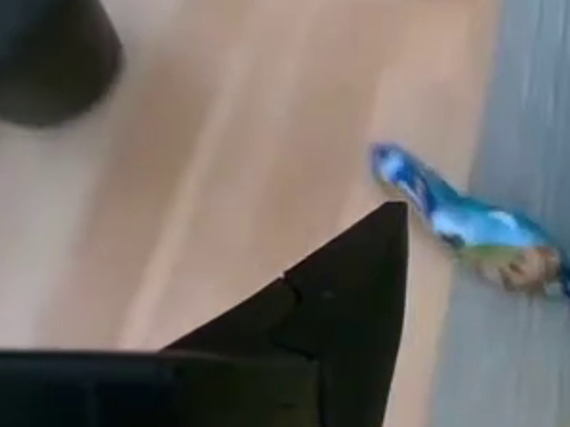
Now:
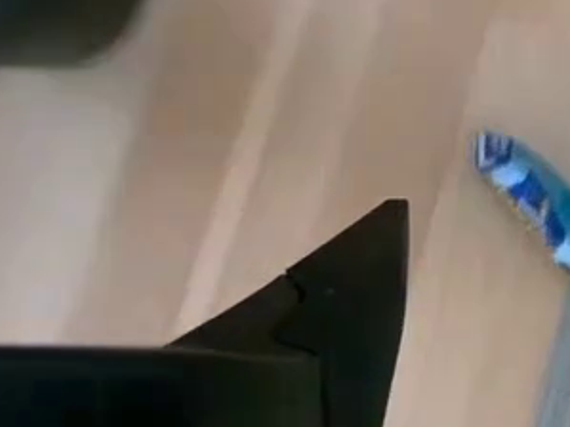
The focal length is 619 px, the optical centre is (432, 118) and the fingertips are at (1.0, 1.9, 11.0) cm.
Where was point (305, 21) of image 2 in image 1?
[242, 83]
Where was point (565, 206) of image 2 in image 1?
[439, 189]
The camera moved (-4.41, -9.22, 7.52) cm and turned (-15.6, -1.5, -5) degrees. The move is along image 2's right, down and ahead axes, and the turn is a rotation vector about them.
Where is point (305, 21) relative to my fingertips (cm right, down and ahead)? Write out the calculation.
Match in image 1: (242, 83)
Lens distortion: small
Without the rotation = (242, 83) rotated by (15.6, 1.5, 5) degrees = (261, -109)
Shift in y = -109 - 21 = -130 px
Pixels from centre = -109 - 118 = -227 px
Depth = (focal length * move down - pixels from centre * move ahead) / shift = (619 * (-9.22) - (-227) * 7.52) / (-130) = (-5707.18 - (-1707.04)) / (-130) = -4000.14 / (-130) = 30.8 cm
Right of the camera = (x - centre x) * depth / focal length = (305 - 432) * 30.8 / 619 = -6.3 cm
Down from the camera = (y - centre y) * depth / focal length = (21 - 118) * 30.8 / 619 = -4.8 cm
Offset = (right, down, depth) - fingertips = (-6.3, -4.8, 30.8) - (1.0, 1.9, 11.0) = (-7.3, -6.7, 19.8) cm
Between the fingers? no
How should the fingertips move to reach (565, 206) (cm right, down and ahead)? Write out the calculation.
Match in image 1: (439, 189)
Lens distortion: small
Without the rotation = (439, 189) rotated by (15.6, 1.5, 5) degrees = (457, 21)
Shift in y = 21 - 206 = -185 px
Pixels from centre = 21 - 118 = -97 px
Depth = (focal length * move down - pixels from centre * move ahead) / shift = (619 * (-9.22) - (-97) * 7.52) / (-185) = (-5707.18 - (-729.44)) / (-185) = -4977.74 / (-185) = 26.9 cm
Right of the camera = (x - centre x) * depth / focal length = (565 - 432) * 26.9 / 619 = 5.8 cm
Down from the camera = (y - centre y) * depth / focal length = (206 - 118) * 26.9 / 619 = 3.8 cm
Offset = (right, down, depth) - fingertips = (5.8, 3.8, 26.9) - (1.0, 1.9, 11.0) = (4.8, 1.9, 15.9) cm
Between the fingers? no
